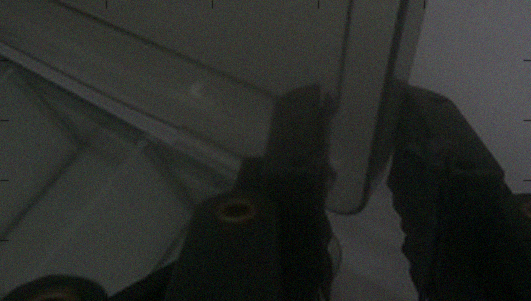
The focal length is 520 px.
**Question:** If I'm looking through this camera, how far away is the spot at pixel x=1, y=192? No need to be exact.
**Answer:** approx. 15cm

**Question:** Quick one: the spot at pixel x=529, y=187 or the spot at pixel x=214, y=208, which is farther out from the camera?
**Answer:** the spot at pixel x=529, y=187

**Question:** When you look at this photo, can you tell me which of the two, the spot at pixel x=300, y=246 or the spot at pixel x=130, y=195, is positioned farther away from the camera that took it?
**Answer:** the spot at pixel x=130, y=195

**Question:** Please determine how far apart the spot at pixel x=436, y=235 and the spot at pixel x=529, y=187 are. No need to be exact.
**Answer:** approx. 8cm

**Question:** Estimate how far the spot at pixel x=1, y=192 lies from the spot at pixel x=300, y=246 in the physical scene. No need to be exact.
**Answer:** approx. 11cm

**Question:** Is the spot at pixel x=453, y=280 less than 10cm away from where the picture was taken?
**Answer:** yes

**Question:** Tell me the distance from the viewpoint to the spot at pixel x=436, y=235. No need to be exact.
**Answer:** approx. 8cm

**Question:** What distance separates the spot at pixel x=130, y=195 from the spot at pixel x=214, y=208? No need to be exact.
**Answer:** approx. 6cm

